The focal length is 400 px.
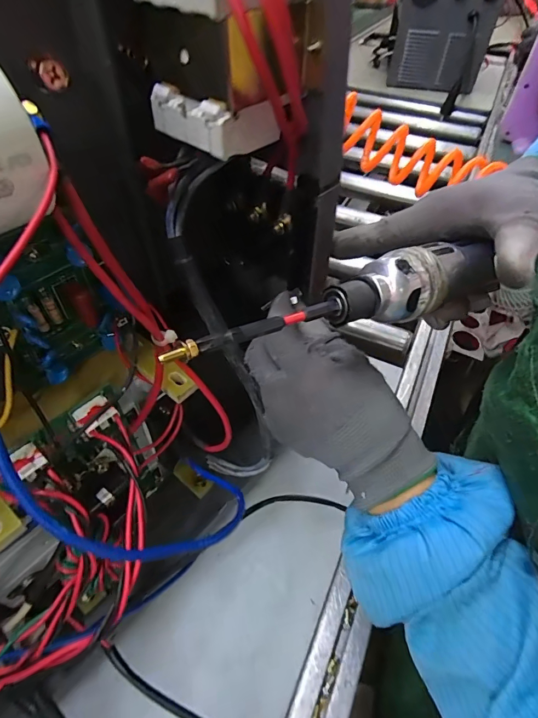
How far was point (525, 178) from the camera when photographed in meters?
0.277

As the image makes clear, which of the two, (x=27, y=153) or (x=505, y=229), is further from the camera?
(x=505, y=229)

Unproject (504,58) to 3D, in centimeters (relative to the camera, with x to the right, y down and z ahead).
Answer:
(89.8, -114.7, 153.3)

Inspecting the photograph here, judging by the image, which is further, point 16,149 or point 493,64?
point 493,64

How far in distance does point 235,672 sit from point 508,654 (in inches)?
8.19

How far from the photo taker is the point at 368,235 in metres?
0.273

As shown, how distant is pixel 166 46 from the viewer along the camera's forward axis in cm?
18.8

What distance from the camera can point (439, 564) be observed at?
209mm

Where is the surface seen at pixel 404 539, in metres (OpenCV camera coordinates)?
(0.075, 0.100, 0.223)

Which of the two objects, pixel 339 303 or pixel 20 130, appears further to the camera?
pixel 339 303

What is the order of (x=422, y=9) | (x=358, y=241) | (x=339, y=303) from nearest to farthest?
(x=339, y=303) < (x=358, y=241) < (x=422, y=9)

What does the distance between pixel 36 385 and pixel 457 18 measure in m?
1.481

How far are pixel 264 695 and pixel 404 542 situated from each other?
189 mm

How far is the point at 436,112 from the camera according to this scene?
123.3 centimetres

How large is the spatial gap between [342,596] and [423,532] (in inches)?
6.85

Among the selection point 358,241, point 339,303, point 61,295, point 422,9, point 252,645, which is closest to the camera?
point 339,303

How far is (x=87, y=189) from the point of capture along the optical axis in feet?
0.813

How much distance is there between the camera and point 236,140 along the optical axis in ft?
0.657

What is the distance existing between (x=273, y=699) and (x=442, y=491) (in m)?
0.216

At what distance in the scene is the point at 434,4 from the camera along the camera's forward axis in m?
1.124

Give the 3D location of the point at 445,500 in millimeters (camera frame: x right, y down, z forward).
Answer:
(100, 80, 228)

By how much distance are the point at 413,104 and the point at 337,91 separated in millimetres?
1295

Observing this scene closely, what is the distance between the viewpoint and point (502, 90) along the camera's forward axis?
1378 mm
